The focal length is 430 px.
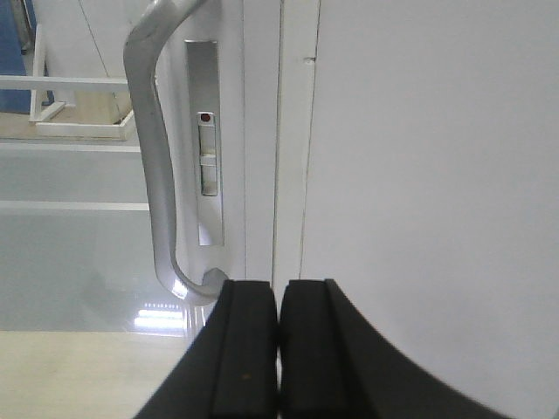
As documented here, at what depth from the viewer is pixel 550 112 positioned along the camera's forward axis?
409 millimetres

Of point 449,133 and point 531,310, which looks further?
point 531,310

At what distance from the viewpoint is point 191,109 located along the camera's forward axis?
37.6cm

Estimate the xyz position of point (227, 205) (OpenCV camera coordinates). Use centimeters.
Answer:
(-5.0, 1.1, 42.4)

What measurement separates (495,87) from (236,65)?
23.7 centimetres

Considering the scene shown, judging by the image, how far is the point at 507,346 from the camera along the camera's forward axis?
0.566 m

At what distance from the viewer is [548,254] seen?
494 mm

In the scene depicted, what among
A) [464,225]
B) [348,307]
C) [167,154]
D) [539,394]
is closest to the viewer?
[348,307]

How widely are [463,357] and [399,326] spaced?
0.355 ft

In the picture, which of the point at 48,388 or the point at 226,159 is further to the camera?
the point at 48,388

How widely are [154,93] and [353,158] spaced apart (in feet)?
0.644

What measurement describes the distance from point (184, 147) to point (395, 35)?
0.688 feet

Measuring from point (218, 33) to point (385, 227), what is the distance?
0.854ft

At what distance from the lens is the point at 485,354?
0.569 metres

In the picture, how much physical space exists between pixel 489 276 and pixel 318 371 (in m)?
0.497

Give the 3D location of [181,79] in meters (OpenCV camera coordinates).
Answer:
(-0.082, -0.097, 0.363)

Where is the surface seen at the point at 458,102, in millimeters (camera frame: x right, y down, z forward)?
(167, -86, 402)

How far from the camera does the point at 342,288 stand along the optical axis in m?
0.503

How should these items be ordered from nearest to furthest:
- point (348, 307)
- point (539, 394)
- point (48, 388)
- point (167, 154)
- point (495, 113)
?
point (348, 307)
point (167, 154)
point (495, 113)
point (539, 394)
point (48, 388)

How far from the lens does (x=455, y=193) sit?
1.480ft

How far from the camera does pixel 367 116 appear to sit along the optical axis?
15.80 inches

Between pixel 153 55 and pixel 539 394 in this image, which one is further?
pixel 539 394

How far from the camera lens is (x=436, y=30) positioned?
0.370 meters
